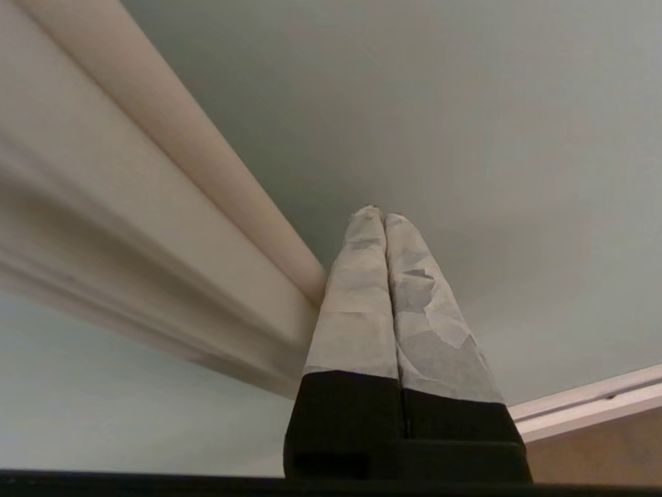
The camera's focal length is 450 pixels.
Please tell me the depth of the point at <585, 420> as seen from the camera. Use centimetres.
I'd say 69.4 cm.
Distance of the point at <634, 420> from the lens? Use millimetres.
Around 761 mm.
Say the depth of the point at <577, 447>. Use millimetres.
That's 761 mm.
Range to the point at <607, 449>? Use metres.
0.750 m or so.
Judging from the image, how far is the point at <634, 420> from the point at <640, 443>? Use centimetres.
About 3.7 cm.
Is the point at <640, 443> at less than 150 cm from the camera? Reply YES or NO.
YES.
